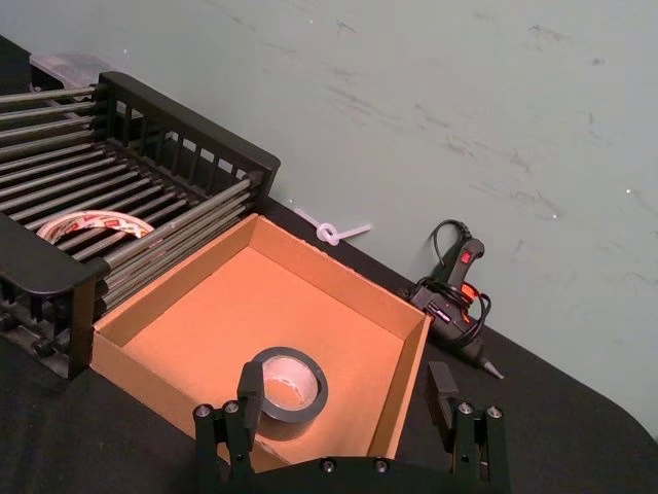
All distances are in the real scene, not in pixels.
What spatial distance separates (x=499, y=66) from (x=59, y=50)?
593mm

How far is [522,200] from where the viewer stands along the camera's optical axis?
1.326 feet

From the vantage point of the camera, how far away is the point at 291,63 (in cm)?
44.2

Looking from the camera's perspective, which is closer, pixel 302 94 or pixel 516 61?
pixel 516 61

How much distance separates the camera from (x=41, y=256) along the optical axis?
0.689ft

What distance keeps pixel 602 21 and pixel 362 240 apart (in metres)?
0.304

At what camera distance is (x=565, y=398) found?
0.428 metres

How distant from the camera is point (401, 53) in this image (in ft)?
1.292

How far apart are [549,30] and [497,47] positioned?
1.65 inches

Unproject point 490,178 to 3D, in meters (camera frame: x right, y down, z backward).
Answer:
(0.161, -0.075, -0.408)

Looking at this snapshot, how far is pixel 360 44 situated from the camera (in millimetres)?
406

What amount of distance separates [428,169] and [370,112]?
0.281 ft

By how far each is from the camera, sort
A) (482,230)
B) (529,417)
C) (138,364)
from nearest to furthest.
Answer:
1. (138,364)
2. (529,417)
3. (482,230)

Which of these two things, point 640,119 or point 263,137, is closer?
point 640,119

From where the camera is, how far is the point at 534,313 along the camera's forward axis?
44.9 cm

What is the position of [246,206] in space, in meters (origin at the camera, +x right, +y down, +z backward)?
(-0.083, -0.045, -0.393)

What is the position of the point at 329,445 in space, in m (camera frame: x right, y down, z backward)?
(-0.001, 0.135, -0.284)

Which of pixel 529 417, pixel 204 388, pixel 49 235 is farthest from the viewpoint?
pixel 529 417

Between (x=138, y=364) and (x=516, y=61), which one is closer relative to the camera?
(x=138, y=364)

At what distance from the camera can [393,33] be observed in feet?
1.279

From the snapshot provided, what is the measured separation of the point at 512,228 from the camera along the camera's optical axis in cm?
42.0

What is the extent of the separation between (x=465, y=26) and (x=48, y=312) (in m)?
0.404
